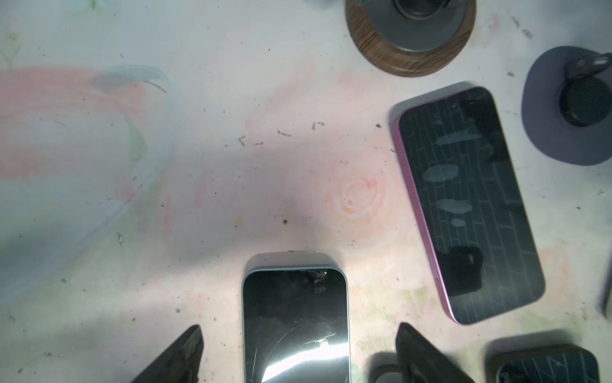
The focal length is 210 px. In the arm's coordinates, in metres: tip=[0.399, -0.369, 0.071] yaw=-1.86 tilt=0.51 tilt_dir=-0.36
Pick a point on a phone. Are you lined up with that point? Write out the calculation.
Phone: at (294, 299)
Going straight down, the gripper lands at: (292, 293)
Offset right in the image ≈ 0.001 m
Offset up in the image ≈ -0.004 m
Image right, in the arm's axes = (cos(yaw), sin(yaw)) = (cos(-1.86), sin(-1.86)) = (-0.285, -0.958)
Image up, in the arm's axes = (-sin(yaw), cos(yaw)) = (0.958, -0.285)
Move = offset right × image right + offset up × image up = 0.001 × (-0.285, -0.958) + (-0.004) × (0.958, -0.285) = (-0.004, 0.000) m
Target = tip + move = (0.399, -0.369) + (-0.004, 0.000) = (0.395, -0.369) m
Distance to move = √((-0.004)² + 0.000²) = 0.004 m
Lined up (within 0.02 m)? 0.004 < 0.02, so yes
